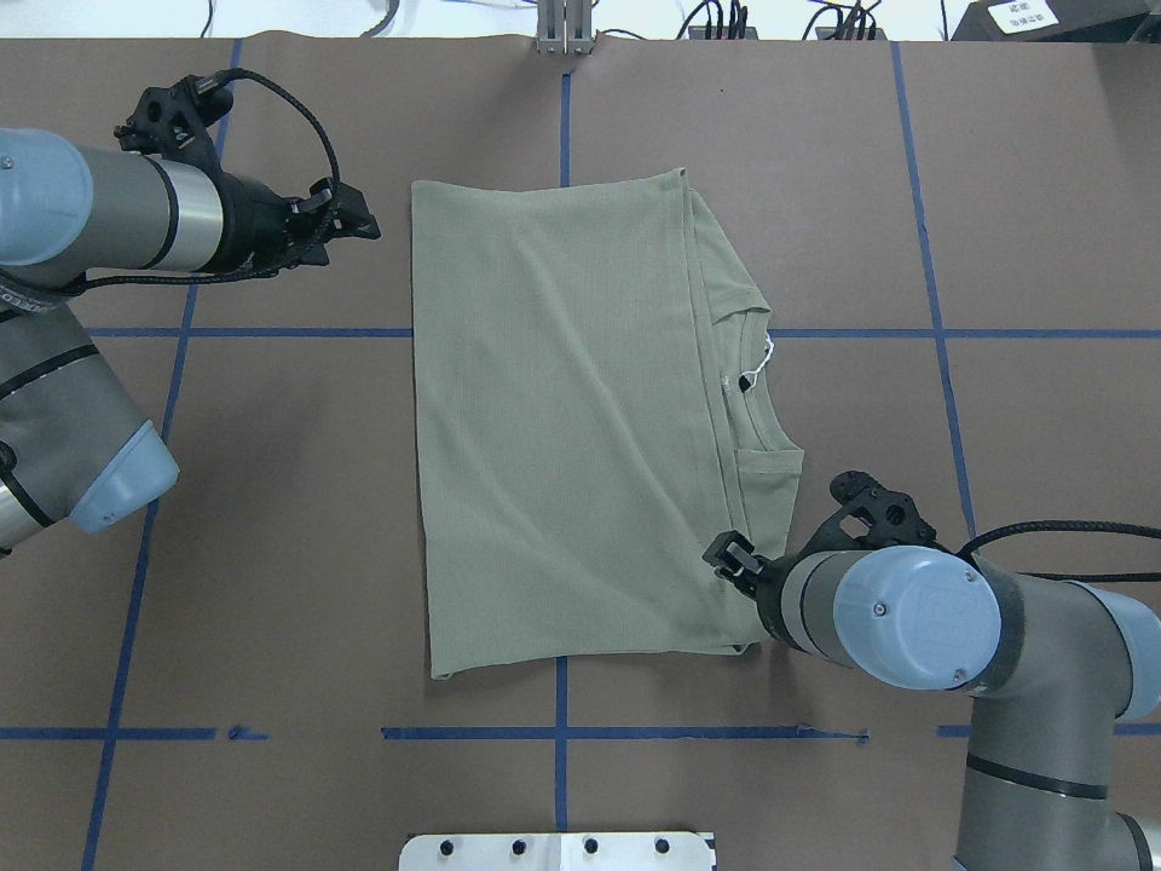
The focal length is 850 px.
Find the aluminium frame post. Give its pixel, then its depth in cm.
(562, 27), 99.1 cm
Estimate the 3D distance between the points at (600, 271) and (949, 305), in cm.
37.9
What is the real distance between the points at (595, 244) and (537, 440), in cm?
23.9
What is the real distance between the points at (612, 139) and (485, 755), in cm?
68.3
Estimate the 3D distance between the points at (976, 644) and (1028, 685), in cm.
6.1
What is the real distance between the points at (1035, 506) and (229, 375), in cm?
82.3
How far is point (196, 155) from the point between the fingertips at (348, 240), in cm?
16.6
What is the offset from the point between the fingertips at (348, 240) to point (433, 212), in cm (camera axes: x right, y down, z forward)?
4.8, -6.8, 16.0
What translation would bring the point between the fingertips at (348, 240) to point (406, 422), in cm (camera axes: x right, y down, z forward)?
3.4, 16.5, 9.1
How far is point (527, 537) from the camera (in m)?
0.79
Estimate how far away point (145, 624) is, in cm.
78.9
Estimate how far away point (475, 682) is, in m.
0.77
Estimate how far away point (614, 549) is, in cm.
80.9
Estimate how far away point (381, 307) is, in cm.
90.4
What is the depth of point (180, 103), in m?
0.60
